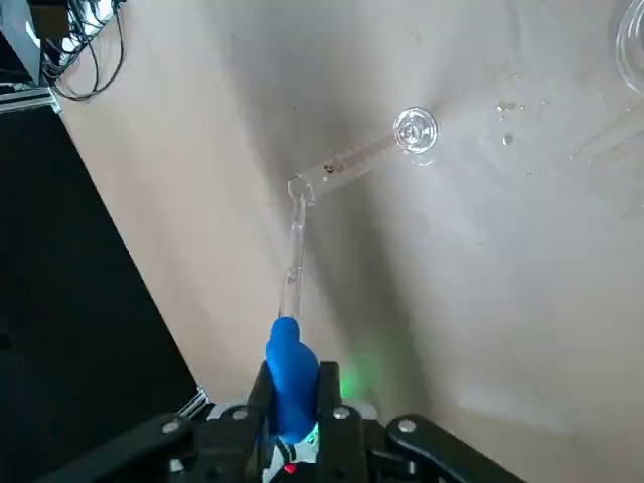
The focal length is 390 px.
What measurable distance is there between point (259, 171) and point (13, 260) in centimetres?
88.5

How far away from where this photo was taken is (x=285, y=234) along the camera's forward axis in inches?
30.80

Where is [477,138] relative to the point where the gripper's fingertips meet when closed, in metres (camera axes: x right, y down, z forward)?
(0.197, -0.183, 0.318)

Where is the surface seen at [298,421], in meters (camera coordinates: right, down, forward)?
(-0.008, 0.058, 0.126)

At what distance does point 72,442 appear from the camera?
4.064 feet

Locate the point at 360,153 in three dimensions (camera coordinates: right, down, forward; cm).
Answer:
(4.0, -9.7, 41.9)

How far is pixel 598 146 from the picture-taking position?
40.3 cm

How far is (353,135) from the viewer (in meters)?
0.581

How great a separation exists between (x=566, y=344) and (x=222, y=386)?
115.0cm

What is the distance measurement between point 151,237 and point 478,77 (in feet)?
3.407

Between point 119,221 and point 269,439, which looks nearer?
point 269,439

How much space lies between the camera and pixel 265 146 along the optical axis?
2.321ft

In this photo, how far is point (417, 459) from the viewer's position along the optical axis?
0.092 m

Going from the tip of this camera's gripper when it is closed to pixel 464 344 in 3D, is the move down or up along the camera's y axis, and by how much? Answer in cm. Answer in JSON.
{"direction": "down", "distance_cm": 10.9}

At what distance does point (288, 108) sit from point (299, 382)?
573mm

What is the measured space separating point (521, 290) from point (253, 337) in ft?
2.414

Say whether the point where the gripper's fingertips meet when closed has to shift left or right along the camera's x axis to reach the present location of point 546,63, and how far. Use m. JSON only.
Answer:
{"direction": "right", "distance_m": 0.239}

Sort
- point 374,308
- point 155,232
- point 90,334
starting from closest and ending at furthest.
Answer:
point 374,308, point 155,232, point 90,334

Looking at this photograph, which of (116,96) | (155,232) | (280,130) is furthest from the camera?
(155,232)

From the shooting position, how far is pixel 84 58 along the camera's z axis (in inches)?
37.93

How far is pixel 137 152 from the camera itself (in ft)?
3.298

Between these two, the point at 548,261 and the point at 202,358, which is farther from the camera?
the point at 202,358

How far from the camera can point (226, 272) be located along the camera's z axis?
991mm

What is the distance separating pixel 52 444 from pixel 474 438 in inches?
49.18

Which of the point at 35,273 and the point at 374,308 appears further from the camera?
the point at 35,273

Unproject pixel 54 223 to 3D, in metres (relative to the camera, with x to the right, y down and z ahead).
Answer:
(-0.832, -0.060, 1.197)

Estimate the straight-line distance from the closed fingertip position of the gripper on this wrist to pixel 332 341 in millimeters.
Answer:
708
